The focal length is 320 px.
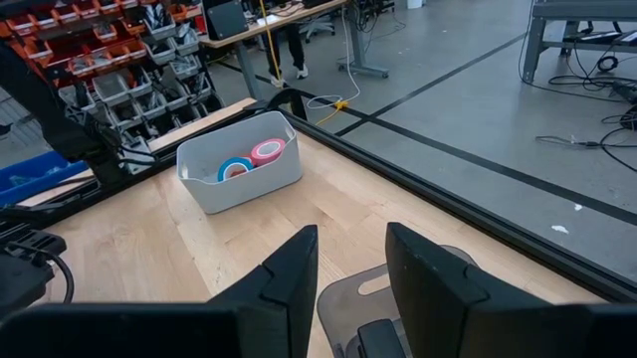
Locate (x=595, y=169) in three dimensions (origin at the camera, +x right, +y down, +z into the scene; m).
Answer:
(1.363, -0.061, 1.580)

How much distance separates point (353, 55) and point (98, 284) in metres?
3.22

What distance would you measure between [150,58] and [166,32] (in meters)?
0.19

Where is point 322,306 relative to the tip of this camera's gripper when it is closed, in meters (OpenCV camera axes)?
(-0.008, 0.088, 0.166)

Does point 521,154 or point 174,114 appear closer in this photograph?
point 521,154

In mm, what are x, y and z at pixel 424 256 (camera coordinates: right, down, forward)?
(26, 18, 79)

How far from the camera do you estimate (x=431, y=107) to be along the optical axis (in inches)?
95.37

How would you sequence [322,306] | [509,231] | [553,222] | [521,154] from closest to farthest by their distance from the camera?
1. [322,306]
2. [509,231]
3. [553,222]
4. [521,154]

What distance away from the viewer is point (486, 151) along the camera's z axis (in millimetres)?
1878

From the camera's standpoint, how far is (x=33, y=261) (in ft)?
1.18

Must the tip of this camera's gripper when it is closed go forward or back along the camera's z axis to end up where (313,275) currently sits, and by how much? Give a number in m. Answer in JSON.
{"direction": "back", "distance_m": 0.022}

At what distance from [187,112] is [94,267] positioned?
196.0 centimetres

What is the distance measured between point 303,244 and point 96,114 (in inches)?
92.83

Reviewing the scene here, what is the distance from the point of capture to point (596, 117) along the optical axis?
190.6cm

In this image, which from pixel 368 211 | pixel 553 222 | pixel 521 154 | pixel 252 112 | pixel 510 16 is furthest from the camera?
pixel 510 16

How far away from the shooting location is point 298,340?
0.223ft

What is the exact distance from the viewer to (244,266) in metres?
0.43

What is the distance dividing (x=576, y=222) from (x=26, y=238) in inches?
69.43

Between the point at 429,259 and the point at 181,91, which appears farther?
the point at 181,91

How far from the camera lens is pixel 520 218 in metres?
1.45

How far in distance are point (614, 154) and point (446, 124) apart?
2.911 ft

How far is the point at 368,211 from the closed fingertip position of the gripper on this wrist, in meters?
0.35

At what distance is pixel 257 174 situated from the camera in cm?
50.9

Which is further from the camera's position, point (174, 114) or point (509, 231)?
point (174, 114)

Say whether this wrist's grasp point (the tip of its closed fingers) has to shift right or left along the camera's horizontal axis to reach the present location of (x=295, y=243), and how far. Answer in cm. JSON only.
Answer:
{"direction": "left", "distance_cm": 1.7}

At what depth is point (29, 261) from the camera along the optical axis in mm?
357

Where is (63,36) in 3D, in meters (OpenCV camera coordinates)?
(-1.497, -0.849, 1.866)
